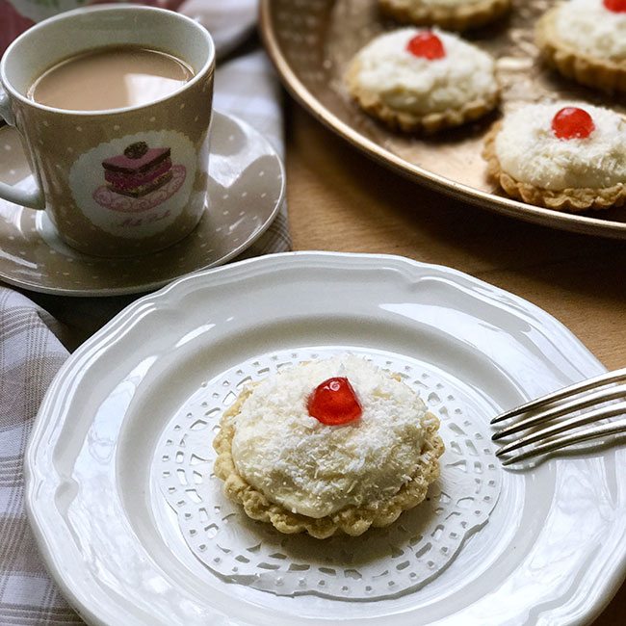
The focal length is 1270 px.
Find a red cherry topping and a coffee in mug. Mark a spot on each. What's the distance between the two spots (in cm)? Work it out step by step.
Red cherry topping: at (334, 402), depth ~ 42.3 cm
Coffee in mug: at (110, 78), depth ~ 51.7 cm
Offset across the image ~ 15.4 cm
Depth offset = 51.7 - 42.3 = 9.4 cm
Total distance = sqrt(offset across the image**2 + depth offset**2) = sqrt(15.4**2 + 9.4**2) = 18.0 cm
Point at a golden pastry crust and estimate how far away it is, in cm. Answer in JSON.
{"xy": [334, 520], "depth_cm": 41.3}
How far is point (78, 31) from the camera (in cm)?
52.3
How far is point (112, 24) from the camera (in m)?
0.526
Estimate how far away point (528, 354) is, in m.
0.459
